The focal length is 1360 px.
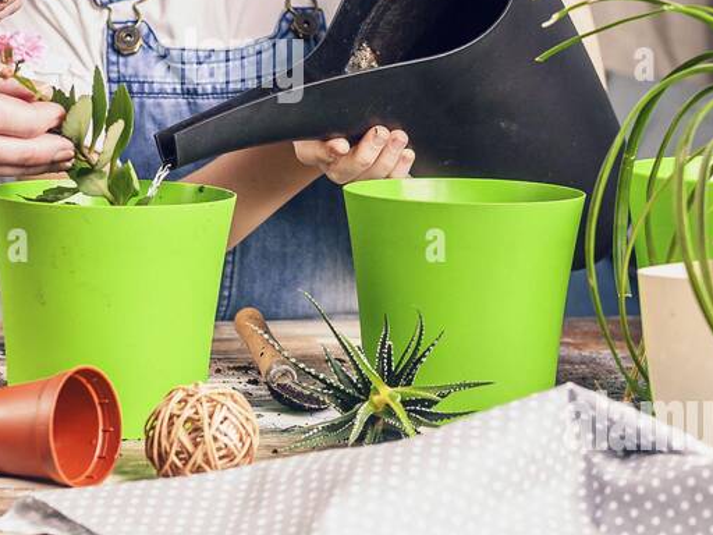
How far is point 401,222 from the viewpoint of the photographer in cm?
94

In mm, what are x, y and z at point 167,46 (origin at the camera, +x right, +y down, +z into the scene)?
(-233, -272, 1659)

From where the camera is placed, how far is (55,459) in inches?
30.6

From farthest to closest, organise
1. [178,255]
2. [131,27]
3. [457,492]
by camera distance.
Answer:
[131,27] → [178,255] → [457,492]

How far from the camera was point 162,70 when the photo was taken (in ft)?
5.43

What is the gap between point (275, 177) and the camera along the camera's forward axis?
1.58 m

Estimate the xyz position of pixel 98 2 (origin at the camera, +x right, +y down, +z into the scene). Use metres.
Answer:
(-0.32, -0.33, 1.64)

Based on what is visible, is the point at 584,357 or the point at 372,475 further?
the point at 584,357

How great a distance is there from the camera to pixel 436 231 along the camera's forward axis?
0.93 m

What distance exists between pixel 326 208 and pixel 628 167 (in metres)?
0.88

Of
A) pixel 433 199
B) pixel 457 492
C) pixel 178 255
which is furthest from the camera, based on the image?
pixel 433 199

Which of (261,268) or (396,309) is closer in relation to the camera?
(396,309)

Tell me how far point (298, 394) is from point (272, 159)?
637 mm

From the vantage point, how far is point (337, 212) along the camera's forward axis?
5.70 feet

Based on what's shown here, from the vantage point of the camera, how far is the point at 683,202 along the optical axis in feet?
2.52

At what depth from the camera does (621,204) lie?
871 mm

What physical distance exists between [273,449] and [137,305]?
0.41 feet

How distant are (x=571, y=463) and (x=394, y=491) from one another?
4.1 inches

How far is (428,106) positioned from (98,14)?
0.67 m

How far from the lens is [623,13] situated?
173cm

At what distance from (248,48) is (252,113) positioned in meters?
0.63

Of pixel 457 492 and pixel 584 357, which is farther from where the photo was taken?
pixel 584 357

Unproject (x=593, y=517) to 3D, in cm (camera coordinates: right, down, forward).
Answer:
(12, 13, 74)
